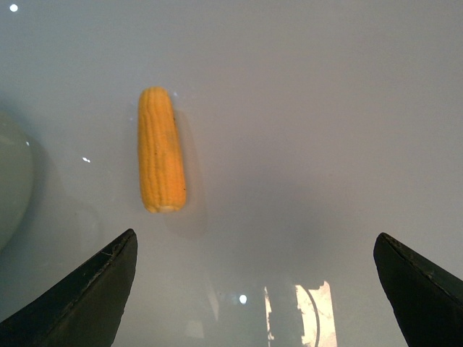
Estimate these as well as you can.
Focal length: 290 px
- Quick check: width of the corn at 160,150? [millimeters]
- 49 millimeters.
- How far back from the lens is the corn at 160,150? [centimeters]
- 32 centimeters.
